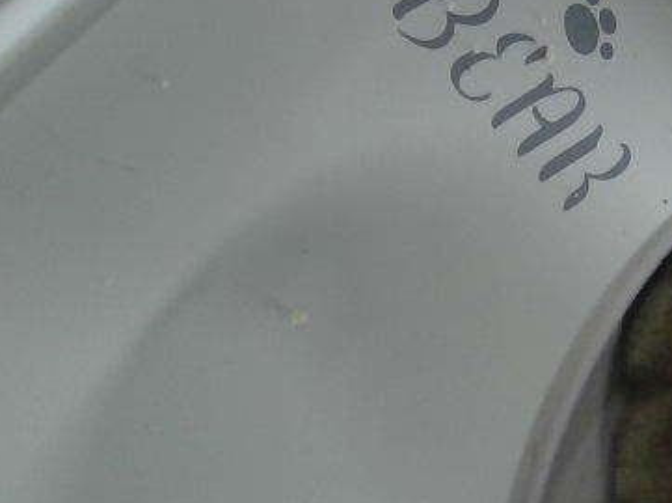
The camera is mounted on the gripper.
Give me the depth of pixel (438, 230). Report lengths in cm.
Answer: 22.8 centimeters
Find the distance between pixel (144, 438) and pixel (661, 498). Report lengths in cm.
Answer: 11.2 centimeters
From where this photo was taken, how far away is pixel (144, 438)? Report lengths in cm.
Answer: 20.2 centimeters
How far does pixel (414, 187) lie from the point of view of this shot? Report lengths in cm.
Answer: 22.5 centimeters
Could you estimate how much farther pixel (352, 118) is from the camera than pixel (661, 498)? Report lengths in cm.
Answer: 6.6 centimeters
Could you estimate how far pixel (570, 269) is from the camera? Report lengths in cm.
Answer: 24.4 centimeters
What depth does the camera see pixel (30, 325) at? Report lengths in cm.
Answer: 19.3 centimeters
